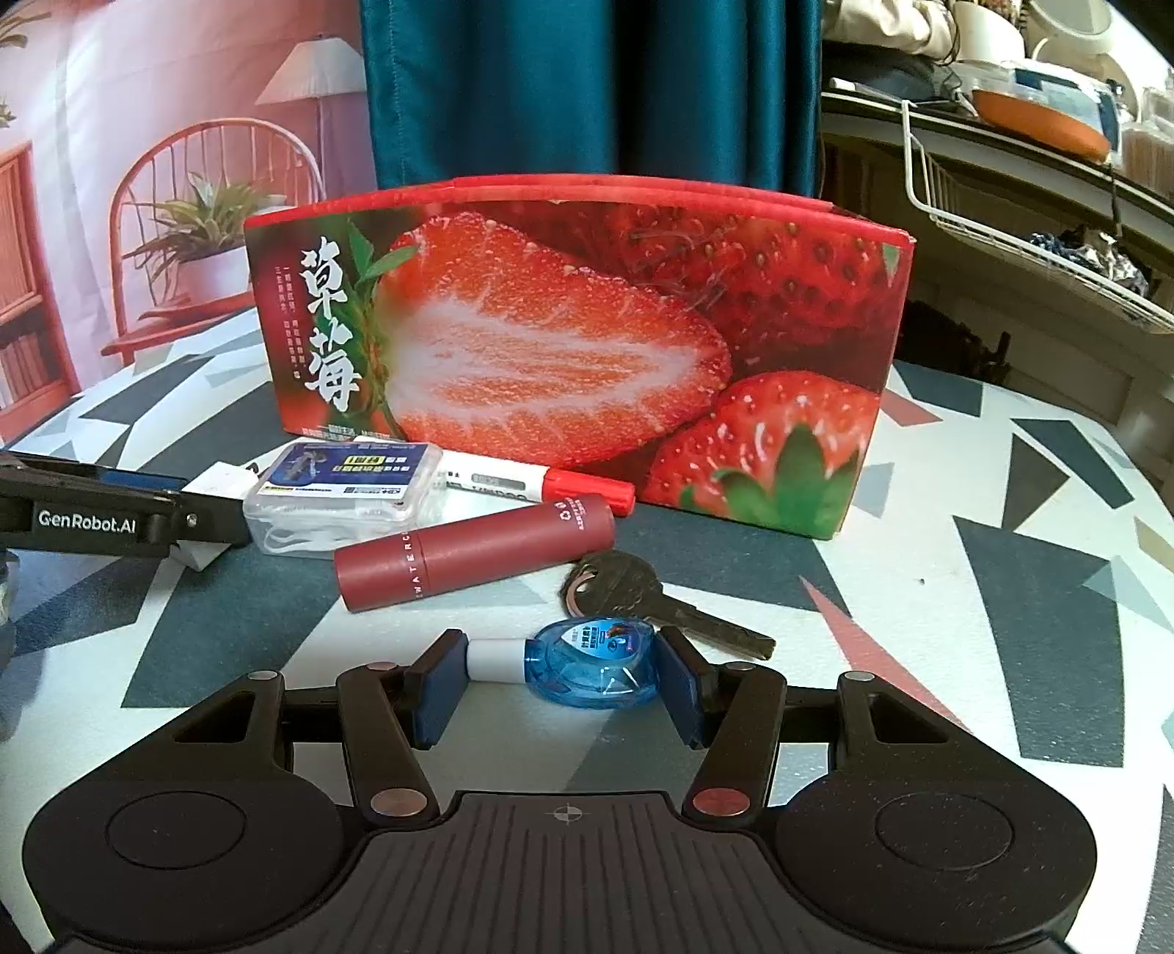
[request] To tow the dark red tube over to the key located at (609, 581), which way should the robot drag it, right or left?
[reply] right
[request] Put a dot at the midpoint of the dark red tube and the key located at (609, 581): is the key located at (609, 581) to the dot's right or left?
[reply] right
